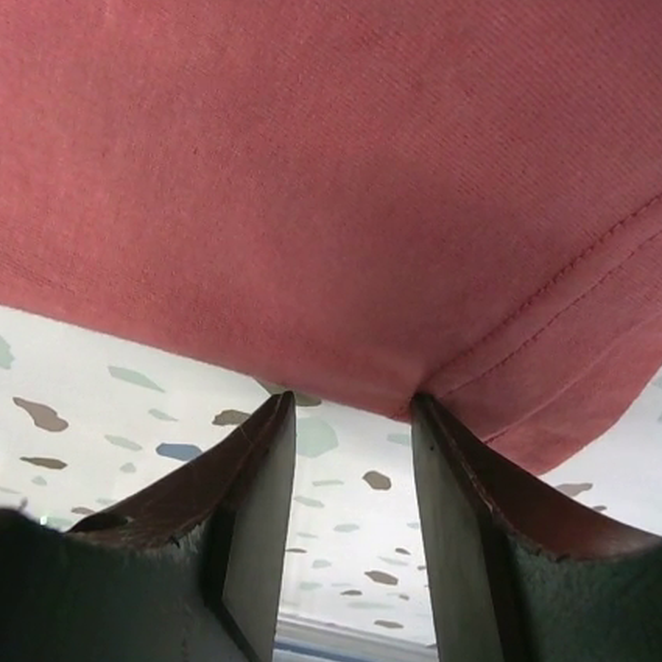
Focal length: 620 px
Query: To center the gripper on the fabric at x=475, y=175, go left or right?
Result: Right
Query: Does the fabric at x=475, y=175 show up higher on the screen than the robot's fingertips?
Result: Yes
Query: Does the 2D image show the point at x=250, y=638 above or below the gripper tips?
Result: Below
